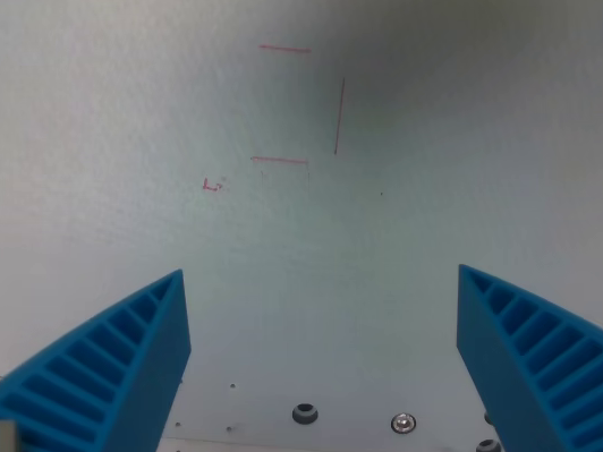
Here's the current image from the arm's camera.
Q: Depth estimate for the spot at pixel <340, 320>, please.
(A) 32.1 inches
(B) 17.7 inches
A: (B) 17.7 inches
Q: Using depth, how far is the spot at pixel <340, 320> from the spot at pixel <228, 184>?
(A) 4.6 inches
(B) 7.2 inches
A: (A) 4.6 inches
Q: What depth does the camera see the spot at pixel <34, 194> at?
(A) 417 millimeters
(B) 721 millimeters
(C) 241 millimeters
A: (A) 417 millimeters
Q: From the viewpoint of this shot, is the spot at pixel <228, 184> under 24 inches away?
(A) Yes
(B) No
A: (A) Yes
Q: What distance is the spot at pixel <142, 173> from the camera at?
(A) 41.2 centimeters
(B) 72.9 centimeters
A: (A) 41.2 centimeters
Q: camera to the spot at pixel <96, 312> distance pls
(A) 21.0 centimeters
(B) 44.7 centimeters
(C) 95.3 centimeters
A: (B) 44.7 centimeters
